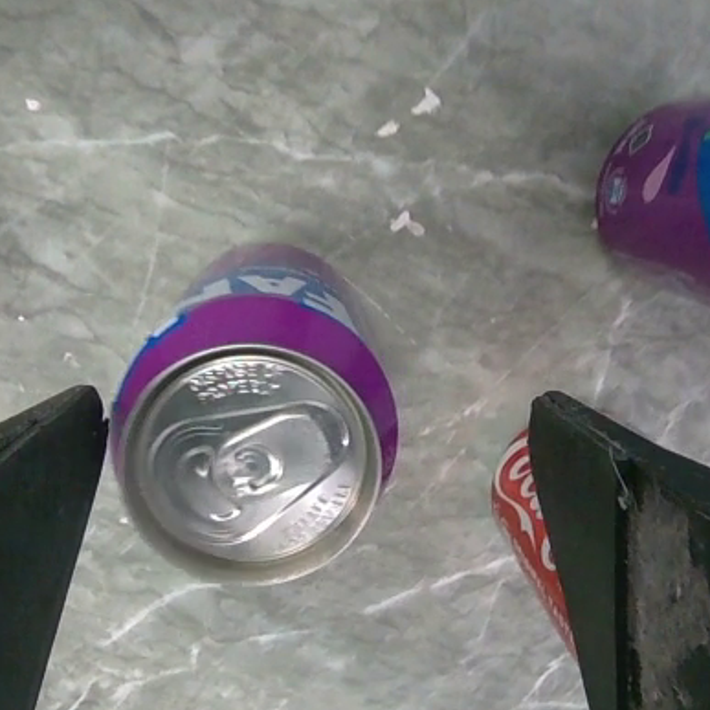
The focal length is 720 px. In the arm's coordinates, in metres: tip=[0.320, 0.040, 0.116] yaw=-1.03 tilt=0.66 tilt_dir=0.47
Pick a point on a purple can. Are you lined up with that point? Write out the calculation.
Purple can: pixel (254, 437)
Where the gripper would land if lowered straight down: (329, 395)
Gap right in the image: about -0.016 m
Gap up in the image: about -0.007 m
Image right, in the arm's axes = (cos(yaw), sin(yaw)) = (cos(-1.03), sin(-1.03)) = (0.515, -0.857)
Image up, in the arm's axes = (-sin(yaw), cos(yaw)) = (0.857, 0.515)
Move = gap right * image right + gap up * image up = -0.016 * (0.515, -0.857) + (-0.007) * (0.857, 0.515) = (-0.014, 0.010) m
Goal = tip + move = (0.320, 0.040) + (-0.014, 0.010) = (0.306, 0.050) m
Distance to move = sqrt((-0.014)^2 + 0.010^2) = 0.017 m
Lined up (within 0.02 m)? 0.017 < 0.02, so yes
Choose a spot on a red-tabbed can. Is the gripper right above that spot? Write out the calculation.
Red-tabbed can: pixel (516, 498)
Where the gripper would land if lowered straight down: (329, 395)
Gap right in the image: about 0.067 m
Gap up in the image: about -0.066 m
Image right, in the arm's axes = (cos(yaw), sin(yaw)) = (cos(-1.03), sin(-1.03)) = (0.515, -0.857)
Image up, in the arm's axes = (-sin(yaw), cos(yaw)) = (0.857, 0.515)
Move = gap right * image right + gap up * image up = 0.067 * (0.515, -0.857) + (-0.066) * (0.857, 0.515) = (-0.022, -0.091) m
Goal = tip + move = (0.320, 0.040) + (-0.022, -0.091) = (0.298, -0.051) m
Distance to move = sqrt((-0.022)^2 + (-0.091)^2) = 0.094 m
Lined up (within 0.02 m)? 0.094 >= 0.02, so no
